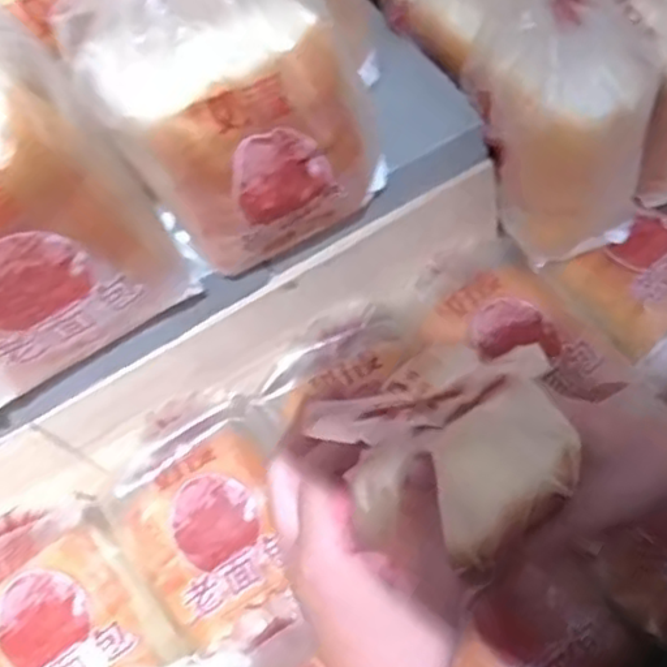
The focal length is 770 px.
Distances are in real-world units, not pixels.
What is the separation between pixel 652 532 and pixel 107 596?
0.412m

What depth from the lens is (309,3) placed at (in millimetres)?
439

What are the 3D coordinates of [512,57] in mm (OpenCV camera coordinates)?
(131, -199, 552)

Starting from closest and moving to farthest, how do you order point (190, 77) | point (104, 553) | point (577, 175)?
point (190, 77) < point (577, 175) < point (104, 553)

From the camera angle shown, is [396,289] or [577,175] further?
[396,289]

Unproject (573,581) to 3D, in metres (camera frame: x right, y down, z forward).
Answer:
(0.176, 0.183, 0.540)

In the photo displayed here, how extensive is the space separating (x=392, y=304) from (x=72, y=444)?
10.93 inches

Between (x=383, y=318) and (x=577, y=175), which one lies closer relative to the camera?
(x=577, y=175)

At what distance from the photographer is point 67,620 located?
615mm

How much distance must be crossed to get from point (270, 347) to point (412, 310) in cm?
12.6

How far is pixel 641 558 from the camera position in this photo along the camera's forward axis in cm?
52.8

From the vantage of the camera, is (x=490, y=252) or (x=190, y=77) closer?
(x=190, y=77)

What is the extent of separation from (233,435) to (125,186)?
0.252 m

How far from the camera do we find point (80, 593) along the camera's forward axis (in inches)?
24.57

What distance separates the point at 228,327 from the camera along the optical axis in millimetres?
678

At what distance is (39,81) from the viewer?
1.393 ft

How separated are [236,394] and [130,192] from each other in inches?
9.47

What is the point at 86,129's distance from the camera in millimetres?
436

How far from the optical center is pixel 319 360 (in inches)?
26.59

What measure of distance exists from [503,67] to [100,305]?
32.1 centimetres

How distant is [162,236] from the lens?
519mm

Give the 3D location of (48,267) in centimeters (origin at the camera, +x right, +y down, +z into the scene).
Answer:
(-14.7, -3.4, 45.3)

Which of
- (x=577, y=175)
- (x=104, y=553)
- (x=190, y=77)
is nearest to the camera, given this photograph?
(x=190, y=77)
